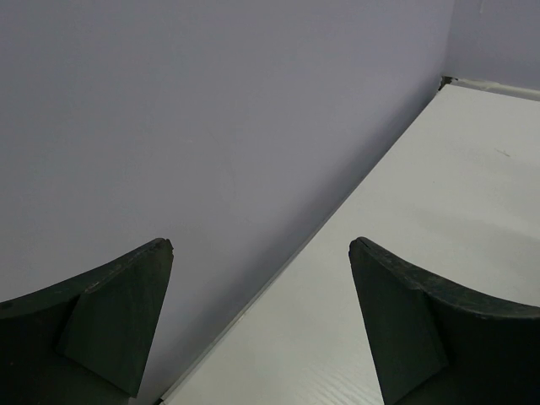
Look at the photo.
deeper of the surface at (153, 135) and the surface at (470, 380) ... the surface at (153, 135)
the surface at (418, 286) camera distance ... 8.7 cm
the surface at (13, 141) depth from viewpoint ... 16.7 cm
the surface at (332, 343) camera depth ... 30.3 cm
